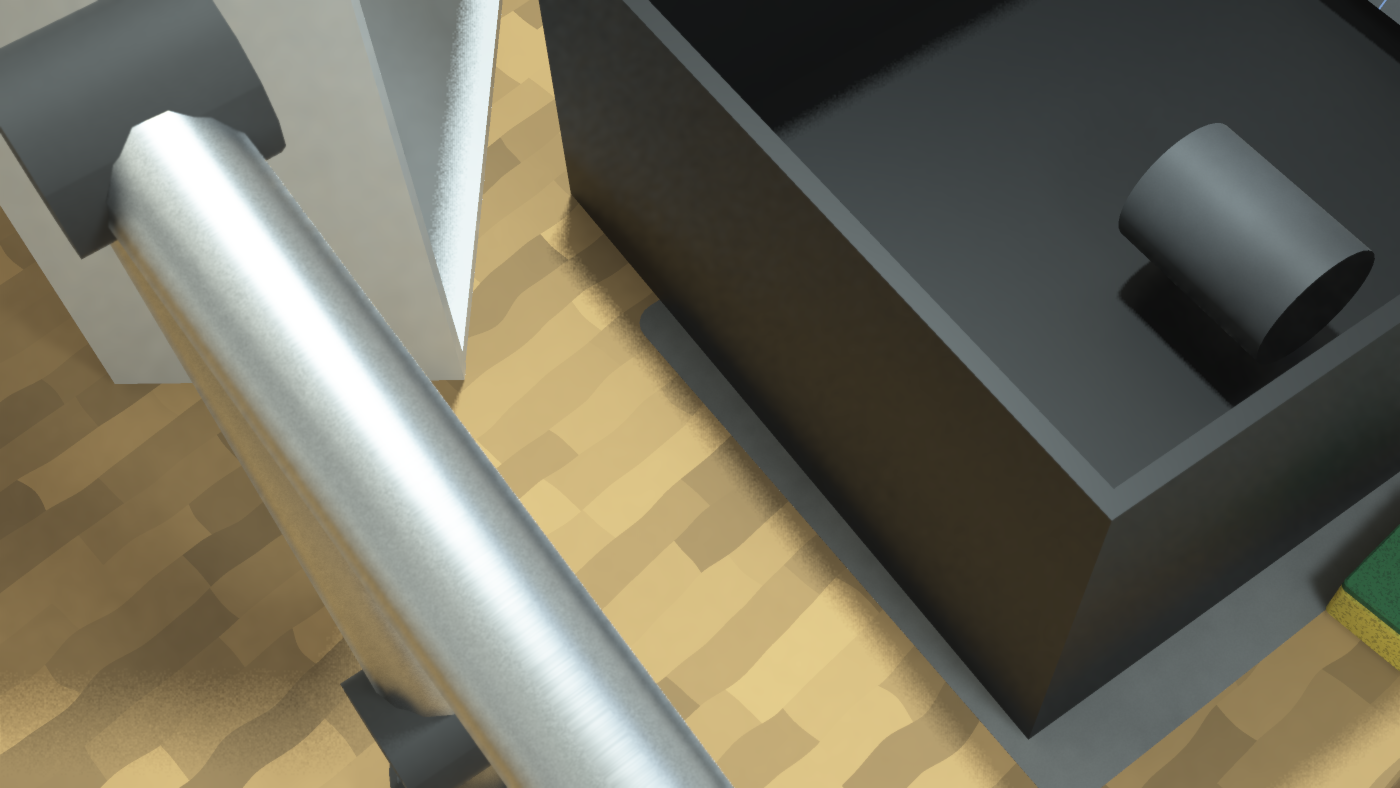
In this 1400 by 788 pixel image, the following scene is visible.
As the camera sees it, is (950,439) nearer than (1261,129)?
Yes

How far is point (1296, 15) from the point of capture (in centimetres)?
98.6

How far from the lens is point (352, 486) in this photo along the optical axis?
422 mm

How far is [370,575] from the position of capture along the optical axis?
42.4cm

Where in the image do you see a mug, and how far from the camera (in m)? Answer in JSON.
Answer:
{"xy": [1244, 242], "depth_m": 0.789}

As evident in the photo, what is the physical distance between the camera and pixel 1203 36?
38.58 inches

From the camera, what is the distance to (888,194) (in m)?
0.926

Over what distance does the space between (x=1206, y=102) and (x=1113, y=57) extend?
0.061 meters

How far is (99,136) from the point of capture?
44.2 cm

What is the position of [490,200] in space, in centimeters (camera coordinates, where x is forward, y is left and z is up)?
(93.9, 12.0, 11.1)

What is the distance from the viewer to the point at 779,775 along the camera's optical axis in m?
0.753

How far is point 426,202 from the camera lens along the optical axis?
92.7 centimetres

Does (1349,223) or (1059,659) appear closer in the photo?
(1059,659)

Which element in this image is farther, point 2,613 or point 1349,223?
point 1349,223

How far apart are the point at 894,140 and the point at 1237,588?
32.2 cm

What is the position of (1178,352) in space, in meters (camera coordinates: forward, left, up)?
(0.862, -0.253, 0.022)

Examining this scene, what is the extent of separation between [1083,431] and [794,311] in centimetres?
19.8

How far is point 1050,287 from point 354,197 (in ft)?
1.239
